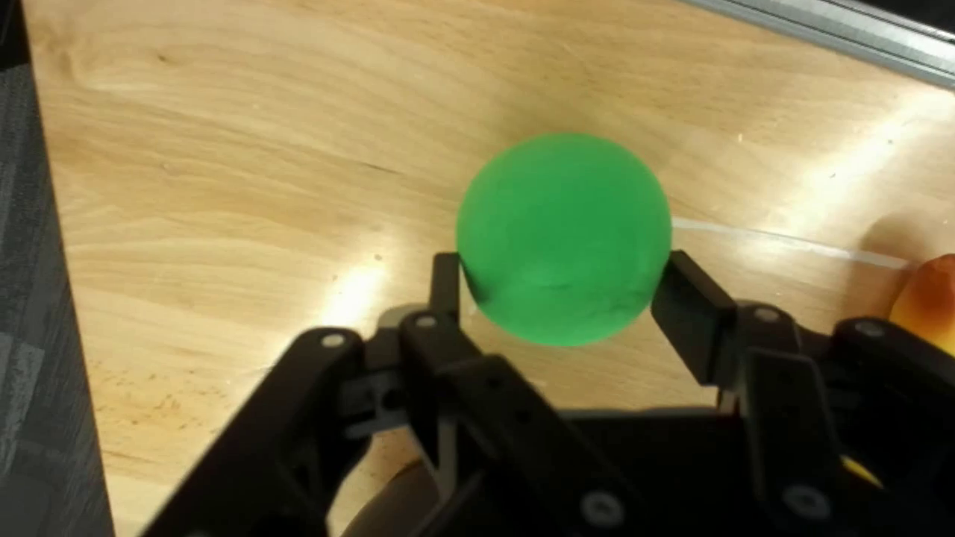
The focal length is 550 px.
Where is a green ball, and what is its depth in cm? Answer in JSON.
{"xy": [565, 226], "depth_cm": 13.8}
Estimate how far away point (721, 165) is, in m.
0.18
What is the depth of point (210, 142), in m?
0.19
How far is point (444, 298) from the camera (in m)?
0.13
